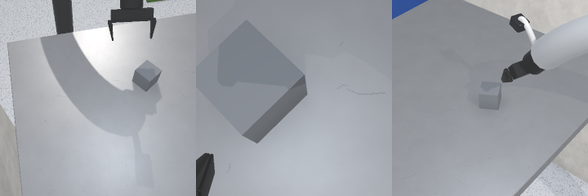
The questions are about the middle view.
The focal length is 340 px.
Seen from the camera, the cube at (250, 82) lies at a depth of 213 mm.
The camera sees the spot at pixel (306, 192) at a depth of 248 mm.
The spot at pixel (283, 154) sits 255 mm from the camera.
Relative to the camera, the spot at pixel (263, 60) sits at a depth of 216 mm.
